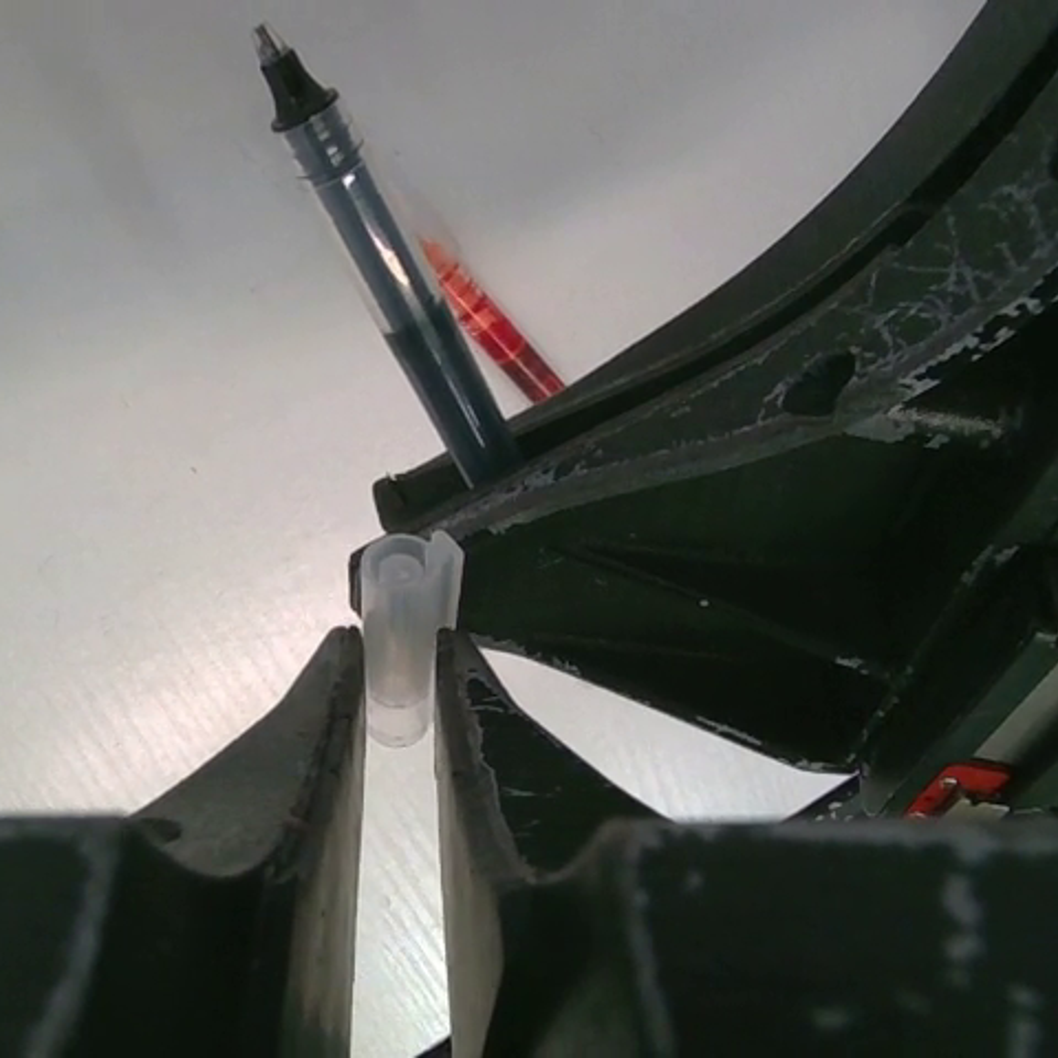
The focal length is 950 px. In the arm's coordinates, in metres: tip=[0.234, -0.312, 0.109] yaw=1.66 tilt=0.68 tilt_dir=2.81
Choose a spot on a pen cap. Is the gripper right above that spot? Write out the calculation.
Pen cap: at (408, 567)
Where the gripper would land: (280, 504)
Error right in the picture ≈ 0.000 m
Error up in the picture ≈ 0.014 m (as if seen from straight overhead; perspective puts the point's pixel below the landing spot)
Picture right, in the arm's axes = (cos(yaw), sin(yaw)) = (cos(1.66), sin(1.66)) = (-0.089, 0.996)
Picture up, in the arm's axes = (-sin(yaw), cos(yaw)) = (-0.996, -0.089)
Move = error right * picture right + error up * picture up = 0.000 * (-0.089, 0.996) + 0.014 * (-0.996, -0.089) = (-0.014, -0.001) m
Target = tip + move = (0.234, -0.312) + (-0.014, -0.001) = (0.220, -0.313) m
Distance to move = sqrt((-0.014)^2 + (-0.001)^2) = 0.014 m
Lined up (within 0.02 m)? 0.014 < 0.02, so yes
